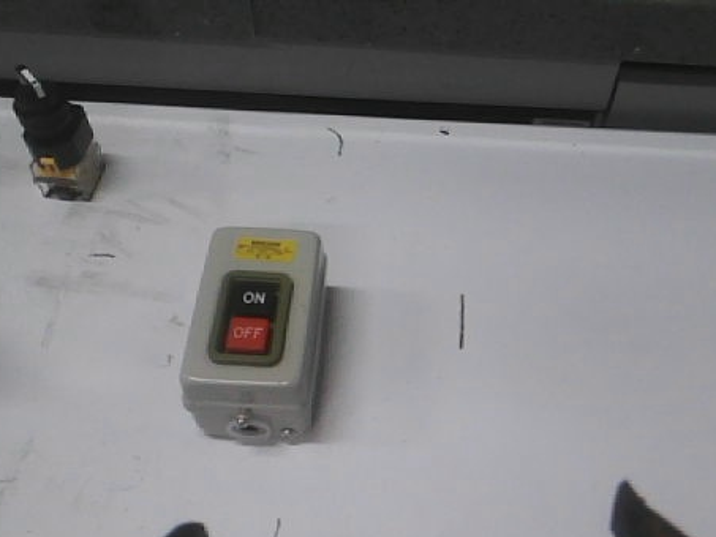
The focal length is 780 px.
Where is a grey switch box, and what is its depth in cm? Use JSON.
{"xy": [250, 364], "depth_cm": 34.4}
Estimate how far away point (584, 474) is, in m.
0.376
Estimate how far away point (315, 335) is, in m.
0.379
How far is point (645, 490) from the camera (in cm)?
37.2
